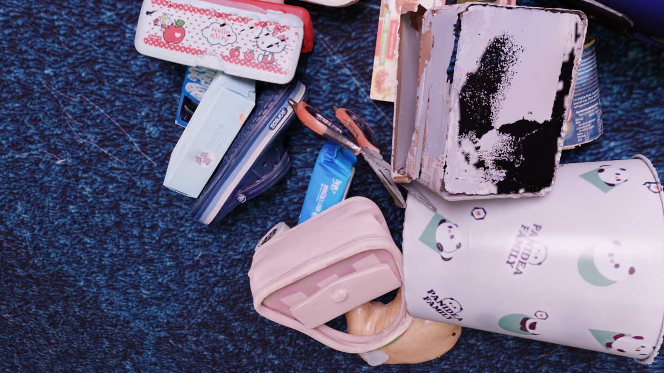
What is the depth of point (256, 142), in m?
0.61
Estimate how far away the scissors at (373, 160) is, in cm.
56.6
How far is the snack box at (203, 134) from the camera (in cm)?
63.1
